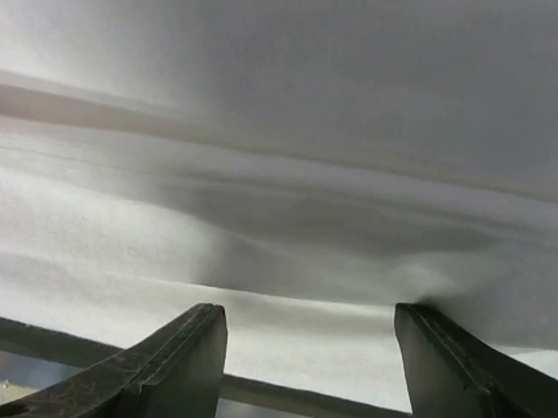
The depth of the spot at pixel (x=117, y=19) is 85mm.
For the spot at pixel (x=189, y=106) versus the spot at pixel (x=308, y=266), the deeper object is the spot at pixel (x=308, y=266).
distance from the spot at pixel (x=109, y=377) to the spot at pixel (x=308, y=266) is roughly 64mm
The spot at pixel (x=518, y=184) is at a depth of 95mm.
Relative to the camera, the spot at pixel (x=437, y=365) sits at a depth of 103mm.
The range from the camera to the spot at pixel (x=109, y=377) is 87mm.
